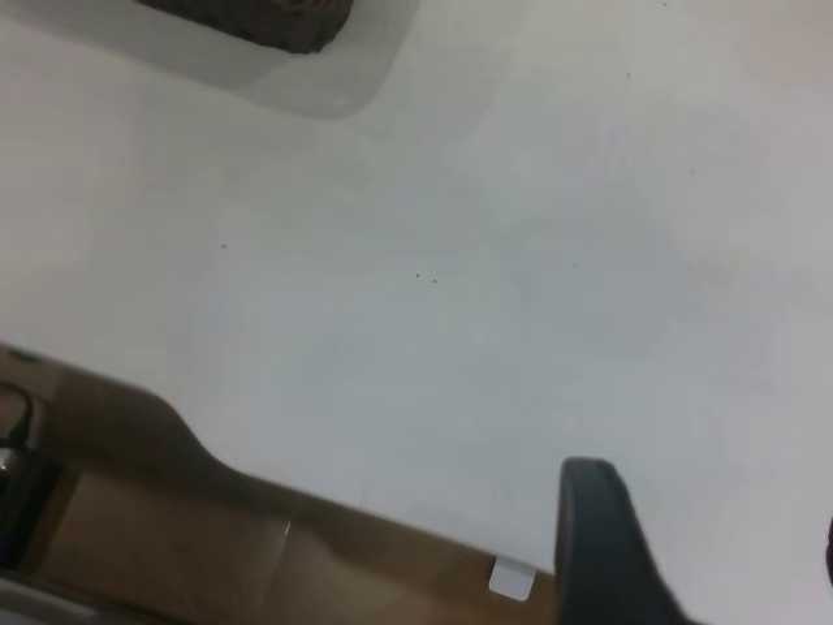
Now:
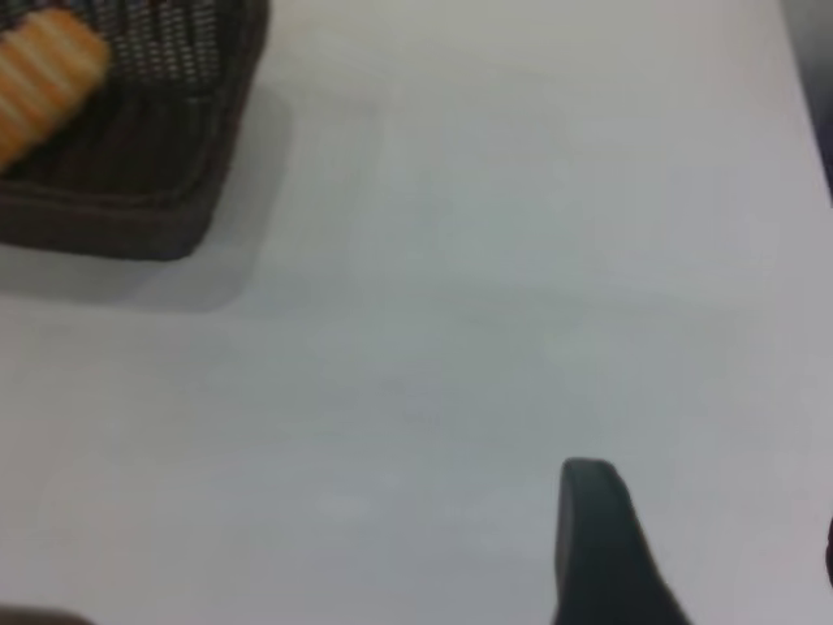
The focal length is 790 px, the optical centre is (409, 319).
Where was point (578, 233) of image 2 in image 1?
[752, 114]
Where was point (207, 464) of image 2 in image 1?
[303, 282]
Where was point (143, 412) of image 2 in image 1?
[247, 213]
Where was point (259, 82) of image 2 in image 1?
out of view
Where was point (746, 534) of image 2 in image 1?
out of view
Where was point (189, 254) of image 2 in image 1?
[319, 50]
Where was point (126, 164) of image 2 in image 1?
out of view
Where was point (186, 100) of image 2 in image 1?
out of view
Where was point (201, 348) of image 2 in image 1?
[315, 158]
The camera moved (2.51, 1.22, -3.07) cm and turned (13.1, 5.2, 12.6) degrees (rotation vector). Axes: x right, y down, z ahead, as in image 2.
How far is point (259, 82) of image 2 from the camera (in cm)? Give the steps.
Match in image 1: out of view, so can't triangulate
Depth by eye ≈ 60.1 cm
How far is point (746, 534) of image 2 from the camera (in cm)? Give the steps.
Match in image 1: out of view, so can't triangulate
Depth by eye ≈ 43.6 cm
